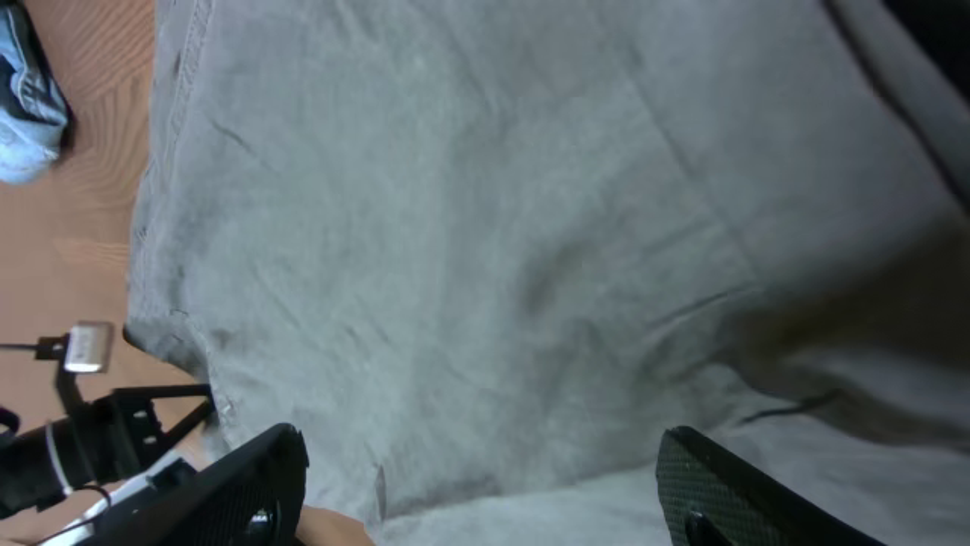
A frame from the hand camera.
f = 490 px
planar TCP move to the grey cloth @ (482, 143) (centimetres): 0 to the right, 4 up
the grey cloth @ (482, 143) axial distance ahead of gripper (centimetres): 9
